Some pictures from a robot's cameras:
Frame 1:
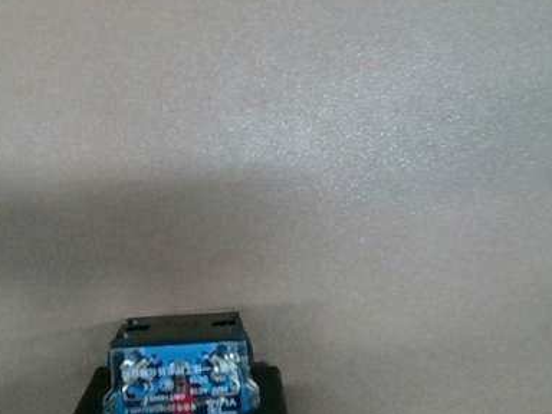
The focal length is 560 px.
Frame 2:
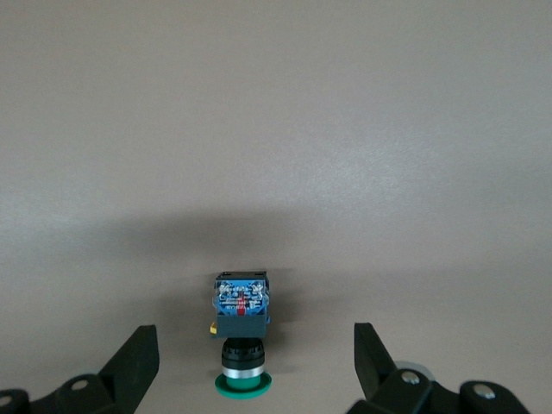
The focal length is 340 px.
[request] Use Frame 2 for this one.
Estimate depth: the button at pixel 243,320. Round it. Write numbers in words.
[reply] Twenty-one centimetres.
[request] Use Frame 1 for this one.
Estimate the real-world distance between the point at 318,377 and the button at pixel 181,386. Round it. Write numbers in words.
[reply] Four centimetres.
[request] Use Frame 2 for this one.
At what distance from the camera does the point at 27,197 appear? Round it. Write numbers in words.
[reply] Twenty-four centimetres.
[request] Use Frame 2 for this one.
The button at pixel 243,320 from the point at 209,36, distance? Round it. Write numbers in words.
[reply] Twenty centimetres.
